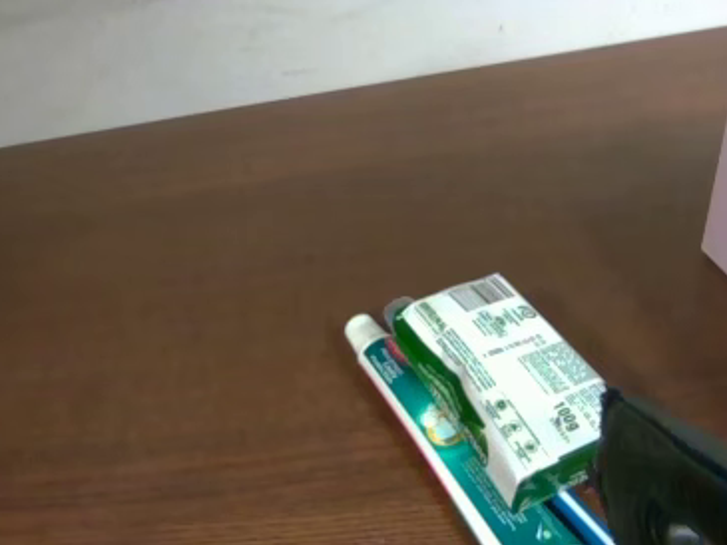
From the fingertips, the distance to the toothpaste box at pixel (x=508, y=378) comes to 17.3 centimeters.
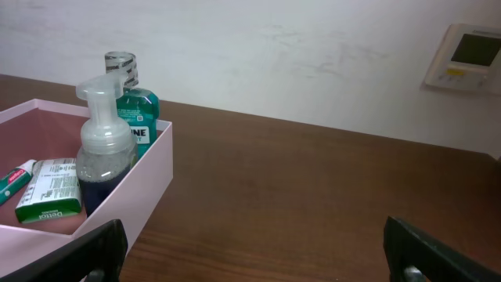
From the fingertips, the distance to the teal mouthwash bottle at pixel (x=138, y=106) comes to 24.4 centimeters.
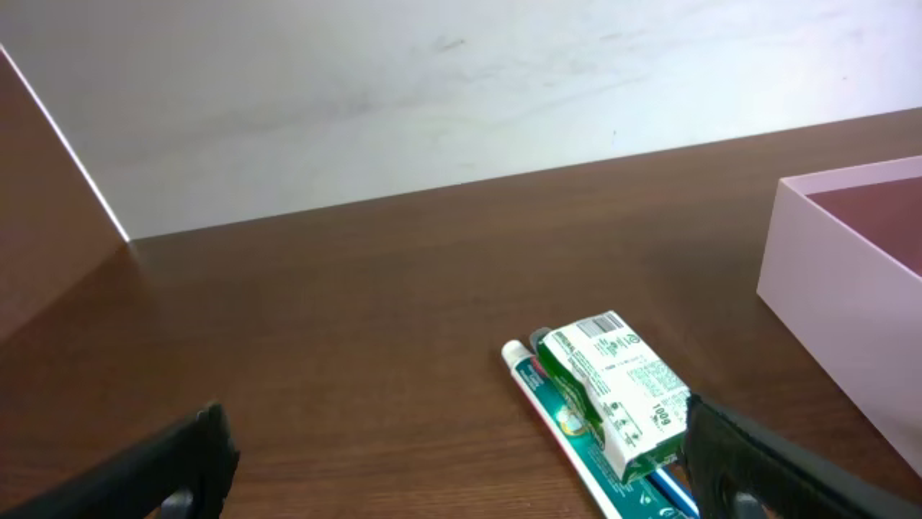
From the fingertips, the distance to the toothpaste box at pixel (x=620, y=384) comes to 17.4 centimeters.
